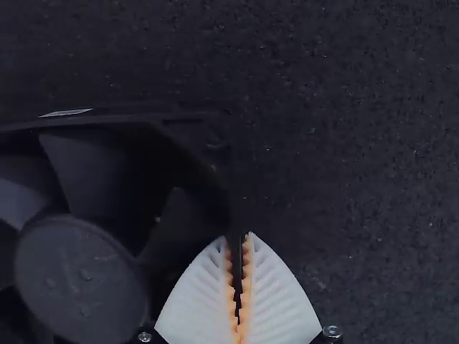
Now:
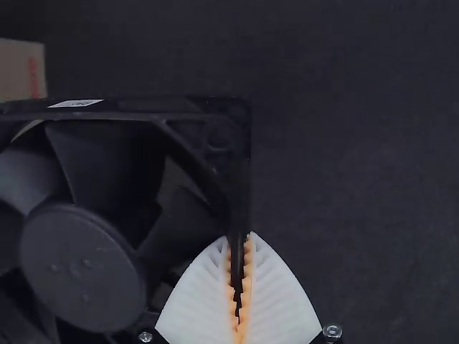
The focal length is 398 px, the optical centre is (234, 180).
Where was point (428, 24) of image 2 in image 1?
[436, 135]
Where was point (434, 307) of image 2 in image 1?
out of view
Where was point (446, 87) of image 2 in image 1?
[439, 255]
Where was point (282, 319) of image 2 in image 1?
moved
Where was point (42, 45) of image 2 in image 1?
out of view
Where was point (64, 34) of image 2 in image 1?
out of view
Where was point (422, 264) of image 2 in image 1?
out of view
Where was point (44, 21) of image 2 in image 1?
out of view
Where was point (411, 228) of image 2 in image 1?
out of view
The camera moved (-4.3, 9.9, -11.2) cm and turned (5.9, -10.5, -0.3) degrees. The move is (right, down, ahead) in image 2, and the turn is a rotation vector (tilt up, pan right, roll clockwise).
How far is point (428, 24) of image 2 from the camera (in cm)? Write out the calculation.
Match in image 1: (436, 135)
Lens distortion: too large to triangulate
Estimated depth ≈ 20.9 cm
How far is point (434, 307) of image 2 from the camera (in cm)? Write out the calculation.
Match in image 1: out of view, so can't triangulate
Estimated depth ≈ 23.7 cm
